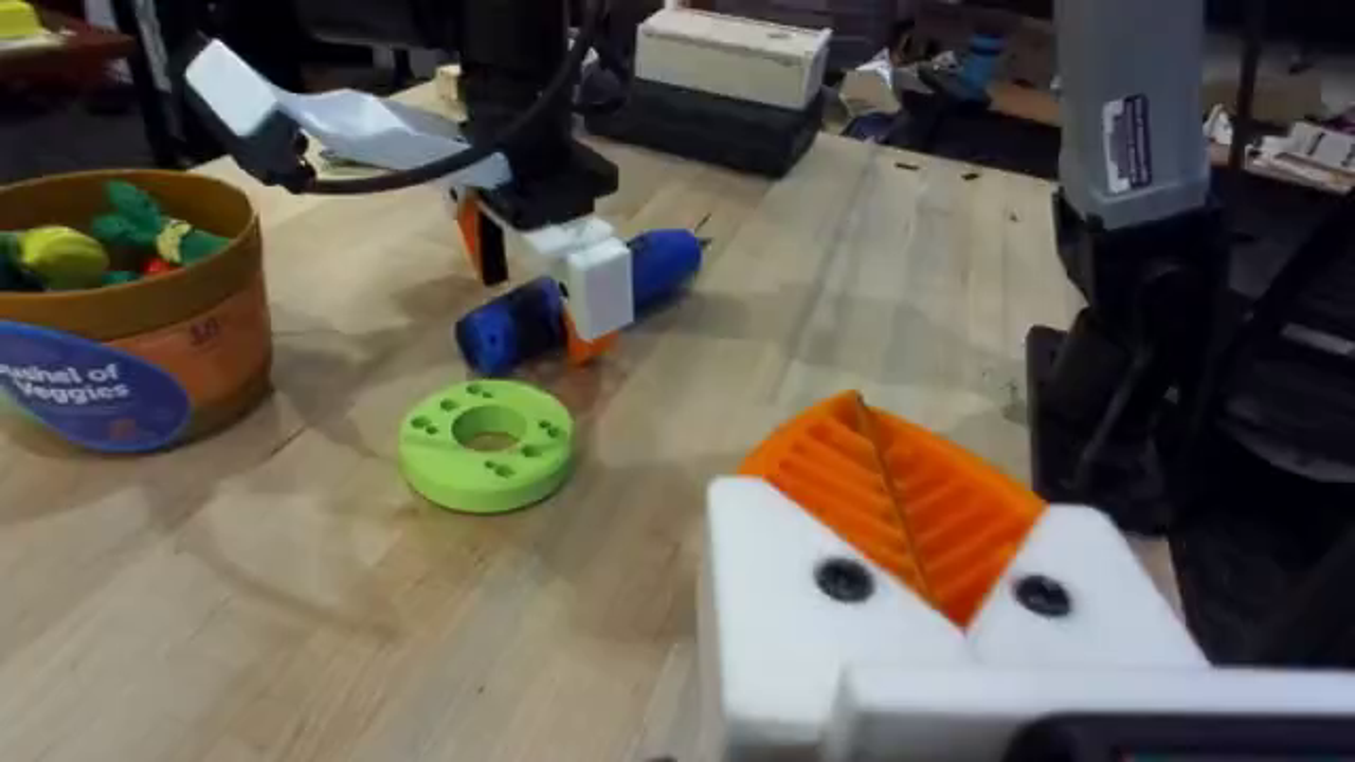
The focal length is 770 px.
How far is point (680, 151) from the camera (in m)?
0.815
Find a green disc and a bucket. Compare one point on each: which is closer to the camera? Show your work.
Green disc: pixel (488, 434), depth: about 41.7 cm
Bucket: pixel (134, 358), depth: about 34.6 cm
Compare the depths: 34.6 < 41.7
Closer to the camera: bucket
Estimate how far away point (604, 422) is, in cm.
44.4
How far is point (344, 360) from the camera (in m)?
0.465
